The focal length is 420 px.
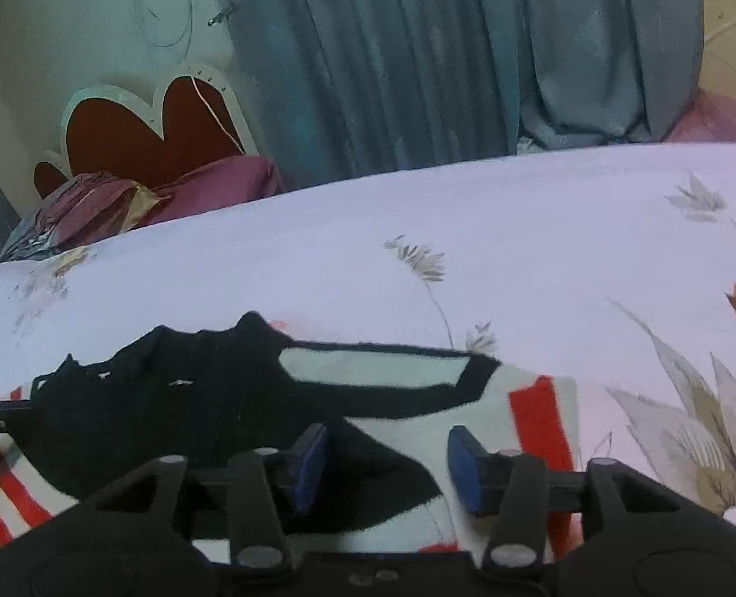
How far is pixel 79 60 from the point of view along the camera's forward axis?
1310 mm

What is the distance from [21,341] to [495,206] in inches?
21.16

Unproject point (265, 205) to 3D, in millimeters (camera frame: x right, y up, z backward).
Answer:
(-104, 95, -420)

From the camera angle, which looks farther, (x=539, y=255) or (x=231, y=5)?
(x=231, y=5)

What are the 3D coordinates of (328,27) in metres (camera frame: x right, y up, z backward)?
(-0.128, 0.828, -1.113)

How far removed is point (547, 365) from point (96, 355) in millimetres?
353

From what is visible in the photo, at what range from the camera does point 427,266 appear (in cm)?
27.1

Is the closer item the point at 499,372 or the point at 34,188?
the point at 499,372

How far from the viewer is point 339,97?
49.44 inches

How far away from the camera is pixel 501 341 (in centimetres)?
20.9

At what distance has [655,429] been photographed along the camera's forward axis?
14.6 centimetres

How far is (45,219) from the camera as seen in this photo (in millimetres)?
1144

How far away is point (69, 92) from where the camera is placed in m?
1.410

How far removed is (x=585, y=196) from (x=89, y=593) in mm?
329

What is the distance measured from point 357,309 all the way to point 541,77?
44.36 inches

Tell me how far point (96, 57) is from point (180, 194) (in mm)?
772

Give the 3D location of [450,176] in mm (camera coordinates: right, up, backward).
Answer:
(69, 104, -348)

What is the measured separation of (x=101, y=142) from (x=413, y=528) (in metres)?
1.992

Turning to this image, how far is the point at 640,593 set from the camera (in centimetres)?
3.9

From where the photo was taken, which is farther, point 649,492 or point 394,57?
point 394,57

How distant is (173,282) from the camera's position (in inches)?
14.30

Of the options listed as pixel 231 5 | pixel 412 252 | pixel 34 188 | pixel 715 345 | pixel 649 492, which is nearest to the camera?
pixel 649 492

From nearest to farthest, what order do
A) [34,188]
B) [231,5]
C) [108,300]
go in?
[108,300] → [231,5] → [34,188]
